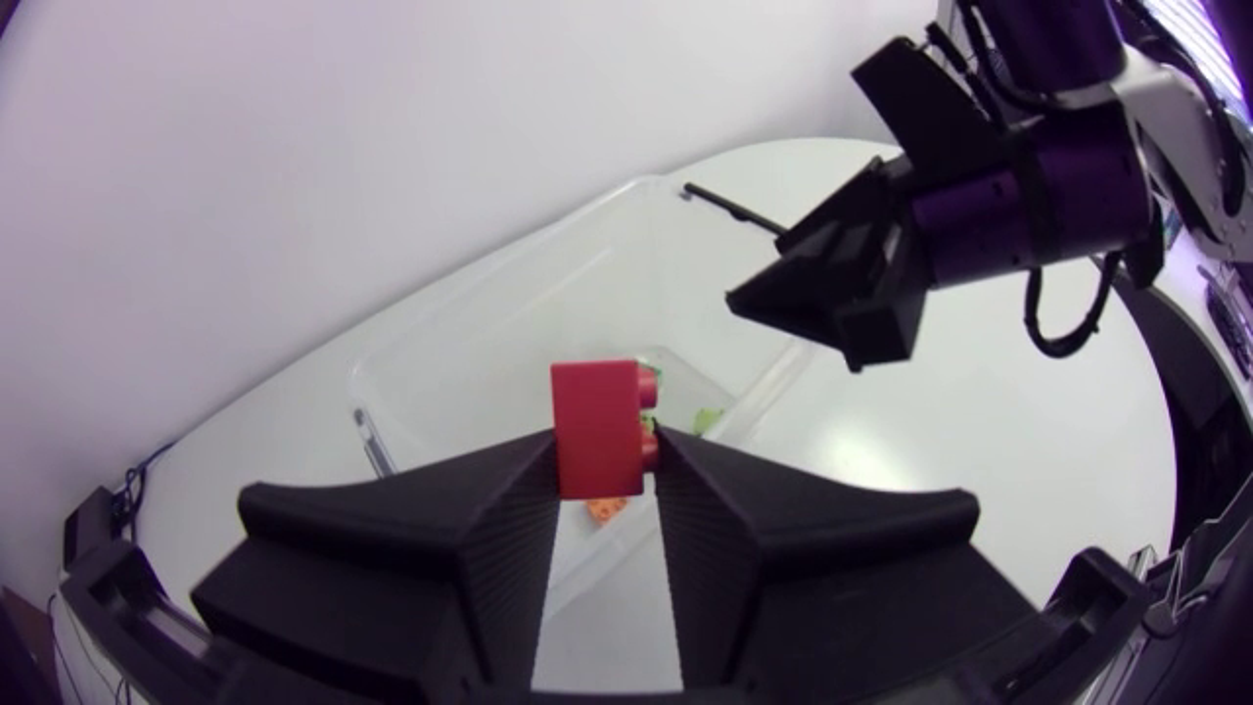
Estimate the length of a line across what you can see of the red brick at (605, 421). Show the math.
Real span ≈ 3.3 cm
Endpoints: (603, 361), (608, 500)
Apparent span = √((608 - 603)² + (500 - 361)²) = 139 px
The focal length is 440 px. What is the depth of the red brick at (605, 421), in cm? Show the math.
Distance = focal length × real span / apparent span = 440 × 3.3 / 139 = 10.4 cm
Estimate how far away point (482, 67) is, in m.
0.425
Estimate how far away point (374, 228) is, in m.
0.474
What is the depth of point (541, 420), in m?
0.381
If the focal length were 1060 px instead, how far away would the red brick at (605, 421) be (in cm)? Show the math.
Distance = focal length × real span / apparent span = 1060 × 3.3 / 139 = 25.2 cm
